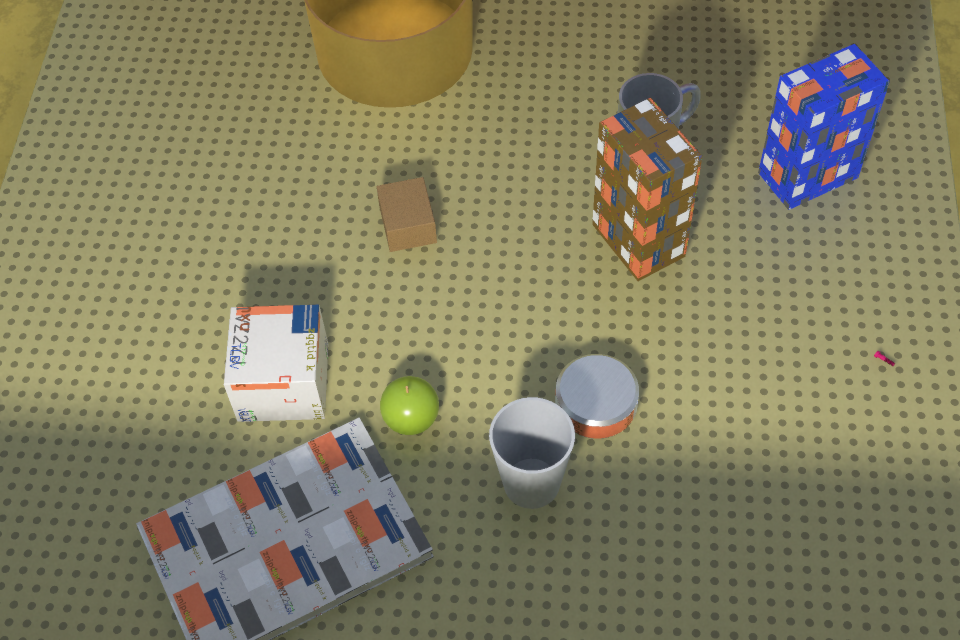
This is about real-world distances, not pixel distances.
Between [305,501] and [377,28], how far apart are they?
655 mm

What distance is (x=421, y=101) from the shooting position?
5.429 ft

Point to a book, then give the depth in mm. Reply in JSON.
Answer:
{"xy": [285, 540], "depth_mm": 1336}

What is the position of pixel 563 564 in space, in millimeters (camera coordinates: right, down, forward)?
(81, 238, 1334)

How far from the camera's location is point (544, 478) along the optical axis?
1290 mm

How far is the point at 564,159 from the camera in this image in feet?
5.260

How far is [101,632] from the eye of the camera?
1.311 m

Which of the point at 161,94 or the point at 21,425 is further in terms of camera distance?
the point at 161,94

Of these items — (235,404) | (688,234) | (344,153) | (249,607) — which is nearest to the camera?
(249,607)

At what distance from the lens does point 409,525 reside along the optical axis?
134.1 centimetres

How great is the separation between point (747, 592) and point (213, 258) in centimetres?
68.5

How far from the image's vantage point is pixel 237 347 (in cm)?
138.4

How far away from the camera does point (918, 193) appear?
1.562 metres

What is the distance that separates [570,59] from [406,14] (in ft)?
0.717

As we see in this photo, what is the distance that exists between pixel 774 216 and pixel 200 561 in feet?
2.403

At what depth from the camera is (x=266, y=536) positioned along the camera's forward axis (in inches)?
52.73

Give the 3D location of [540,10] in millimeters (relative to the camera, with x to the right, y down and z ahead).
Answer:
(76, -391, 1733)

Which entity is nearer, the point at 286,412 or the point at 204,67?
the point at 286,412
